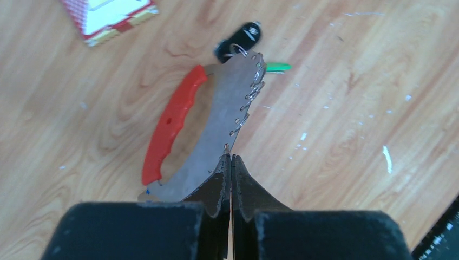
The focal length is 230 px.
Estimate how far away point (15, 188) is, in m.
0.222
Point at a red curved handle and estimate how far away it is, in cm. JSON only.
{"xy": [169, 125], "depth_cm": 21.4}
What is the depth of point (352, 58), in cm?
24.1
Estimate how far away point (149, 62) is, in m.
0.218
